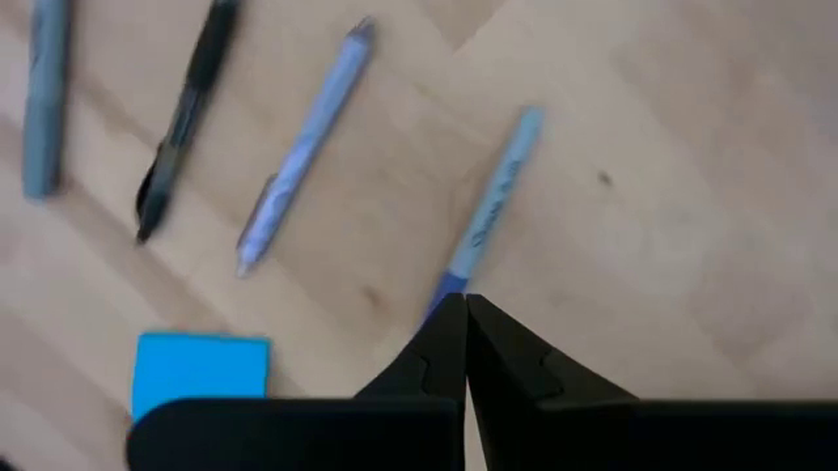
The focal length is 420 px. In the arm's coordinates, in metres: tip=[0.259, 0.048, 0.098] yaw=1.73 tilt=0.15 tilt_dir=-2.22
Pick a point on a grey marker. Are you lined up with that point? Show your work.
Grey marker: at (50, 93)
Spot straight below the gripper: (465, 225)
Gap right in the picture ≈ -0.204 m
Gap up in the picture ≈ 0.063 m
Picture right, in the arm's axes = (cos(yaw), sin(yaw)) = (cos(1.73), sin(1.73)) = (-0.159, 0.987)
Picture up, in the arm's axes = (-sin(yaw), cos(yaw)) = (-0.987, -0.159)
Move = gap right · picture right + gap up · picture up = -0.204 · (-0.159, 0.987) + 0.063 · (-0.987, -0.159) = (-0.030, -0.211) m
New position = tip + move = (0.259, 0.048) + (-0.030, -0.211) = (0.229, -0.163) m
Length of the move = √((-0.030)² + (-0.211)²) = 0.213 m
Lined up (within 0.02 m)? 0.213 ≥ 0.02, so no
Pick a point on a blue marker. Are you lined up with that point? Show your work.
Blue marker: at (455, 279)
Spot straight below the gripper: (465, 225)
Gap right in the picture ≈ -0.004 m
Gap up in the picture ≈ -0.027 m
Picture right, in the arm's axes = (cos(yaw), sin(yaw)) = (cos(1.73), sin(1.73)) = (-0.159, 0.987)
Picture up, in the arm's axes = (-sin(yaw), cos(yaw)) = (-0.987, -0.159)
Move = gap right · picture right + gap up · picture up = -0.004 · (-0.159, 0.987) + (-0.027) · (-0.987, -0.159) = (0.027, 0.000) m
New position = tip + move = (0.259, 0.048) + (0.027, 0.000) = (0.286, 0.048) m
Length of the move = √(0.027² + 0.000²) = 0.027 m
Lined up (within 0.02 m)? 0.027 ≥ 0.02, so no
